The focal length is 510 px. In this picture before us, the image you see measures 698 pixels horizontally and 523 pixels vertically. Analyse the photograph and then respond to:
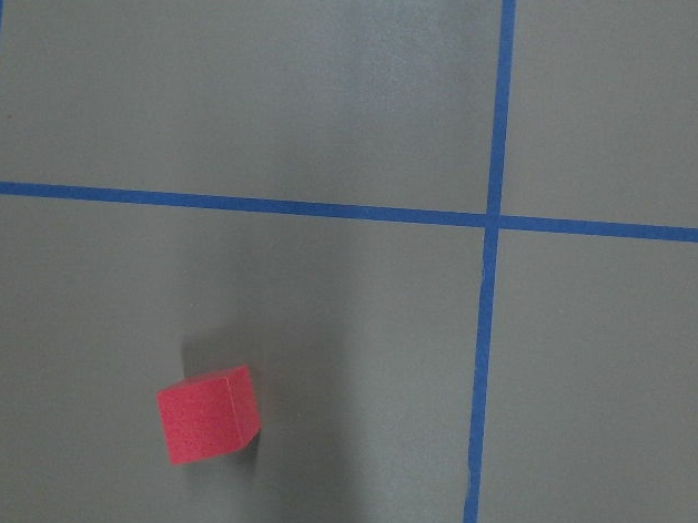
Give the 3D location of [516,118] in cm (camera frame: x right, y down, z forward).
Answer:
(12.5, -10.8, 38.2)

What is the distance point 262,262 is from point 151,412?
0.475ft

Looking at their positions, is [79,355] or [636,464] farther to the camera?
[79,355]

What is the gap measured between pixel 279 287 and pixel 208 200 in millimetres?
87

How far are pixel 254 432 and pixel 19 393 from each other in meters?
0.194

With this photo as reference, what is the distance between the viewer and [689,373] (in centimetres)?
37.3

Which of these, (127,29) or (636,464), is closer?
(636,464)

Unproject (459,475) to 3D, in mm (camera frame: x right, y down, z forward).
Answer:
(83, 160, 382)

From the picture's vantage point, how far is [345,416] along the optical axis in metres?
0.387

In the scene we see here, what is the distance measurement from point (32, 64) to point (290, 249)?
0.253m

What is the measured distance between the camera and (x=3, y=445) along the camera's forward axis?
401 millimetres

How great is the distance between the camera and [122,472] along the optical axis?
0.396m

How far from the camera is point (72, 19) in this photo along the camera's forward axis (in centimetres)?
40.3

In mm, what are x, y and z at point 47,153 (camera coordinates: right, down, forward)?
(-238, -85, 403)

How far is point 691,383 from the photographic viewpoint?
373 mm

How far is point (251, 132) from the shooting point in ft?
1.292

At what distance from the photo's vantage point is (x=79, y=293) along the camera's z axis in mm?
400

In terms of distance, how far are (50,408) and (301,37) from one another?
348 mm

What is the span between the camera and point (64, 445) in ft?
1.308

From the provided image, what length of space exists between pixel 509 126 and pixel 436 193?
2.90 inches
